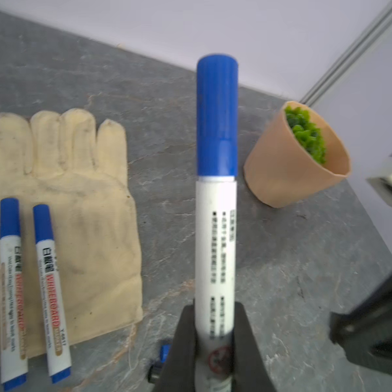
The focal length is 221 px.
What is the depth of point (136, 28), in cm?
40.8
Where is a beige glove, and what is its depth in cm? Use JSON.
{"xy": [80, 189], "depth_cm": 23.8}
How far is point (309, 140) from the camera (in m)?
0.307
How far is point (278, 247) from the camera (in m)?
0.354
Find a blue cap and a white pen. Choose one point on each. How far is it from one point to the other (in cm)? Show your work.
Blue cap: pixel (217, 115), depth ~ 6.2 cm
White pen: pixel (215, 238), depth ~ 6.5 cm
Difference in the image plane ~ 3.3 cm
Depth difference = 6.5 - 6.2 = 0.3 cm
Straight-line distance = sqrt(difference in the image plane**2 + depth difference**2) = sqrt(3.3**2 + 0.3**2) = 3.3 cm
